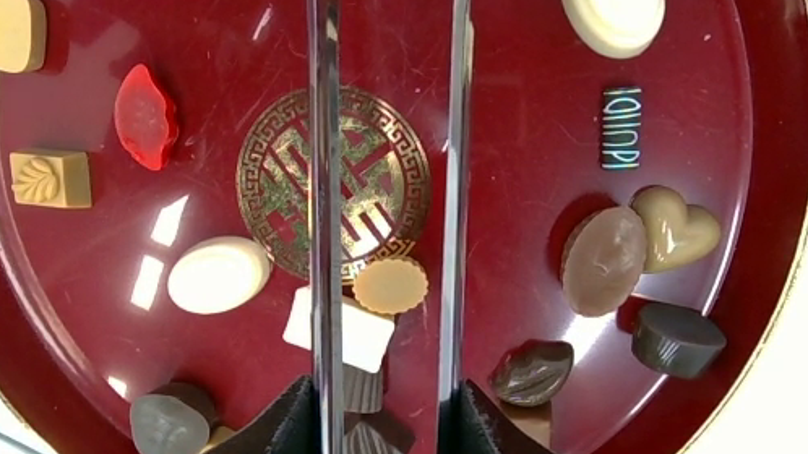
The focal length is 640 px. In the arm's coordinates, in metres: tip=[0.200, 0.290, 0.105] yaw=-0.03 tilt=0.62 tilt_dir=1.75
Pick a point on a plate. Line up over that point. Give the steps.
Plate: pixel (54, 295)
Going straight down, the gripper lands at: (423, 304)
Offset right in the picture ≈ -0.148 m
Offset up in the picture ≈ -0.002 m
Picture right, in the arm's axes = (cos(yaw), sin(yaw)) = (cos(-0.03), sin(-0.03)) = (1.000, -0.030)
Picture up, in the arm's axes = (-sin(yaw), cos(yaw)) = (0.030, 1.000)
Move = offset right · picture right + offset up · picture up = -0.148 · (1.000, -0.030) + (-0.002) · (0.030, 1.000) = (-0.148, 0.002) m
New position = tip + move = (0.200, 0.290) + (-0.148, 0.002) = (0.052, 0.292) m
Length of the move = √((-0.148)² + 0.002²) = 0.148 m
Lined up to begin with (within 0.02 m)? 0.148 ≥ 0.02, so no
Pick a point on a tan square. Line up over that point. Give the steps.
Tan square: pixel (2, 18)
Going straight down, the gripper lands at: (423, 304)
Offset right in the picture ≈ -0.142 m
Offset up in the picture ≈ 0.097 m
Picture right, in the arm's axes = (cos(yaw), sin(yaw)) = (cos(-0.03), sin(-0.03)) = (1.000, -0.030)
Picture up, in the arm's axes = (-sin(yaw), cos(yaw)) = (0.030, 1.000)
Move = offset right · picture right + offset up · picture up = -0.142 · (1.000, -0.030) + 0.097 · (0.030, 1.000) = (-0.139, 0.101) m
New position = tip + move = (0.200, 0.290) + (-0.139, 0.101) = (0.061, 0.391) m
Length of the move = √((-0.139)² + 0.101²) = 0.172 m
Lined up to begin with (within 0.02 m)? 0.172 ≥ 0.02, so no
